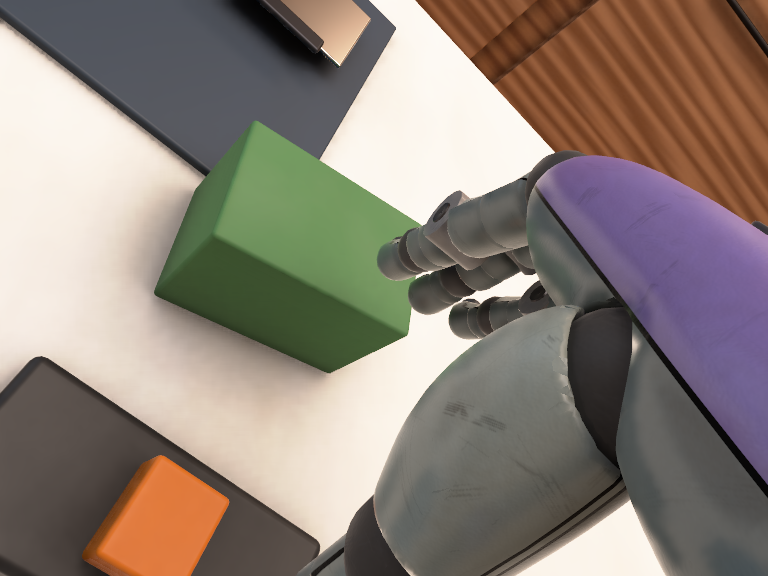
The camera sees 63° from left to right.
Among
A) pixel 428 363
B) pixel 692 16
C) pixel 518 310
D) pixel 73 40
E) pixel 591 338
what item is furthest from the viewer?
pixel 692 16

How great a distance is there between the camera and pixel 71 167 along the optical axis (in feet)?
0.850

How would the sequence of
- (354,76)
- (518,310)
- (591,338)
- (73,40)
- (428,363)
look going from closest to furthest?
1. (591,338)
2. (518,310)
3. (73,40)
4. (428,363)
5. (354,76)

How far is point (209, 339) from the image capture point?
26.9cm

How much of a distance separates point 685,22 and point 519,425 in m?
1.759

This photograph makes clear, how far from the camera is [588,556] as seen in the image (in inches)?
14.51

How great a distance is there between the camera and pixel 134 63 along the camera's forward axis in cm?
29.0

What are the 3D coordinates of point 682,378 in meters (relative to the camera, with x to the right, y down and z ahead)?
(0.032, 0.010, 0.067)

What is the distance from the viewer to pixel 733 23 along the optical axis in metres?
1.507

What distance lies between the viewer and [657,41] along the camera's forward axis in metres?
1.591

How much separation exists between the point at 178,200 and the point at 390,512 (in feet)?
0.736

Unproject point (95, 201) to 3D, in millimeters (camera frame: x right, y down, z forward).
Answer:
(-119, -36, 260)

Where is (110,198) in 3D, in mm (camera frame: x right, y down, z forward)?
(-115, -38, 265)

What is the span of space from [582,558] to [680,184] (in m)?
0.322

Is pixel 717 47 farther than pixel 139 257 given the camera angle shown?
Yes

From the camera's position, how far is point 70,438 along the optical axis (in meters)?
0.208

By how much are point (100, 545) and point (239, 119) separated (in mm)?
208

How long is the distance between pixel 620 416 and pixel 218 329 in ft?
0.729

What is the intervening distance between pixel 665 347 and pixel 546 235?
3.9 centimetres

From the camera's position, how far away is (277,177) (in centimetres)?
24.6

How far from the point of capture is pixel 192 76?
309mm

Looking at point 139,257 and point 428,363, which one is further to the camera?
point 428,363

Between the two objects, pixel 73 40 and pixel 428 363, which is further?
pixel 428 363
